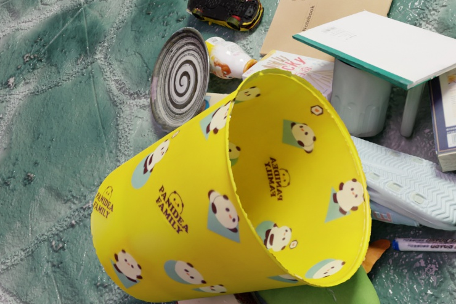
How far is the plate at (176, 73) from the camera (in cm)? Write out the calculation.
Opposite edges: (186, 27), (173, 129)
Real span ≈ 17.2 cm
Span in the image = √((186 - 173)² + (129 - 27)²) = 103 px
Focal length ≈ 570 px
Depth = focal length · real span / span in the image = 570 · 17.2 / 103 = 95.2 cm
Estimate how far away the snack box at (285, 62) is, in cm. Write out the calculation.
Opposite edges: (244, 72), (330, 94)
Real span ≈ 13.7 cm
Span in the image = √((330 - 244)² + (94 - 72)²) = 89 px
Depth = focal length · real span / span in the image = 570 · 13.7 / 89 = 87.7 cm
